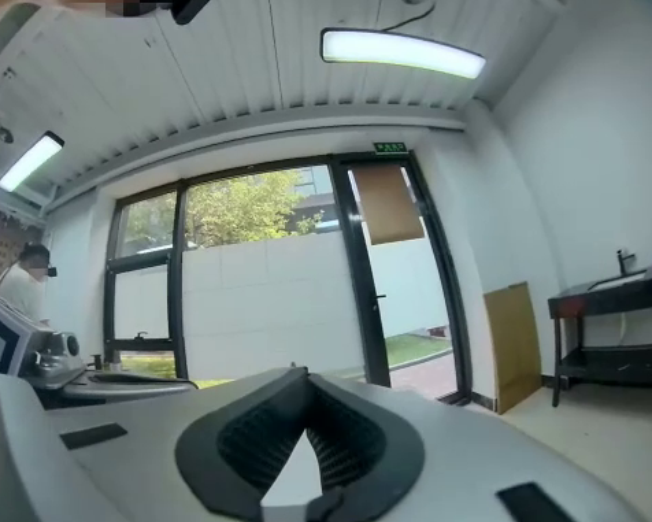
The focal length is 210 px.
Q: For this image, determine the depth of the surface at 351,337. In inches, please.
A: 68.4 inches
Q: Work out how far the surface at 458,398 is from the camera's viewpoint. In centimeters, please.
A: 159.5 centimeters
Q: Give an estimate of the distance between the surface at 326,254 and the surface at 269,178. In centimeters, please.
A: 101.7 centimeters
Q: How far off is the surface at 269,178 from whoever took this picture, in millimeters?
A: 2057 millimeters
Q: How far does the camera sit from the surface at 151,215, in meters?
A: 1.854 meters
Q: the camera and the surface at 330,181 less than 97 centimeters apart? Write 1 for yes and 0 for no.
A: 0
